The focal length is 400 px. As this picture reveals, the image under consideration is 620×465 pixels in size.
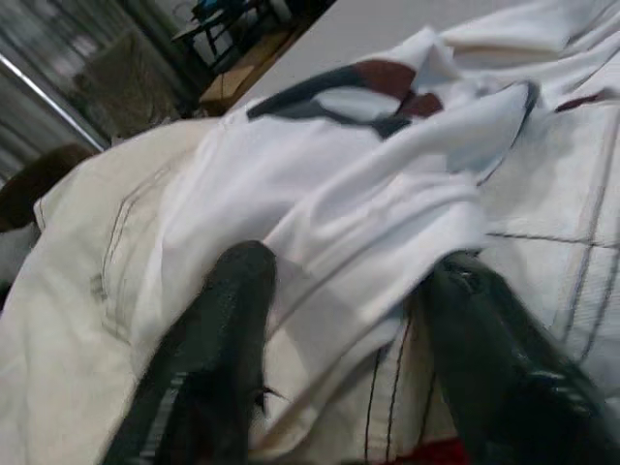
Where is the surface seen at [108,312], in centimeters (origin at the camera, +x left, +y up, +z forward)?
(10.8, -4.2, 21.0)

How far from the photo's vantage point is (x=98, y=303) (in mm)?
219

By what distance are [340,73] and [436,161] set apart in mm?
88

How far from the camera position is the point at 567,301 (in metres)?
0.093

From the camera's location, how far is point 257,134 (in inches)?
5.93

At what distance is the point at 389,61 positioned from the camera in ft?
0.620

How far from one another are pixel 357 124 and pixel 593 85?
0.161m

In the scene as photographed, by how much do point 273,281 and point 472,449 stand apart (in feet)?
0.191

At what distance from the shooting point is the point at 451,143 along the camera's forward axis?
0.128 metres

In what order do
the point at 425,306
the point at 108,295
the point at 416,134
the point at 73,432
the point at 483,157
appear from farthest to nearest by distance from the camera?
the point at 108,295, the point at 73,432, the point at 483,157, the point at 416,134, the point at 425,306

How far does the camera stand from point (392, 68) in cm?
18.9

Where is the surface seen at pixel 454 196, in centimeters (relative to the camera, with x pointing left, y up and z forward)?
(-4.0, 1.0, 10.9)

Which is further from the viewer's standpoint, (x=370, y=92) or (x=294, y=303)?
(x=370, y=92)

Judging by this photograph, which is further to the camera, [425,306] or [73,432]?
[73,432]

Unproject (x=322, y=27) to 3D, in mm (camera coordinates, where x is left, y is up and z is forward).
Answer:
(-18, 334, 636)

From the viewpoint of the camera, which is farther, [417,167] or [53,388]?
[53,388]

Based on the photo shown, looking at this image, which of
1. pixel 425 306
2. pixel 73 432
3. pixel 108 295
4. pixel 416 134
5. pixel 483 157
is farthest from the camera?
pixel 108 295

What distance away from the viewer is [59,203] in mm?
311

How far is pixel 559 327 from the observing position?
0.303 feet

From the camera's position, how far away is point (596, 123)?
142 millimetres

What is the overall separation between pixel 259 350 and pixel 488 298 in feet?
0.166

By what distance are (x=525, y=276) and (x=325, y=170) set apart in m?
0.061

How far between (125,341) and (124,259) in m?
0.043
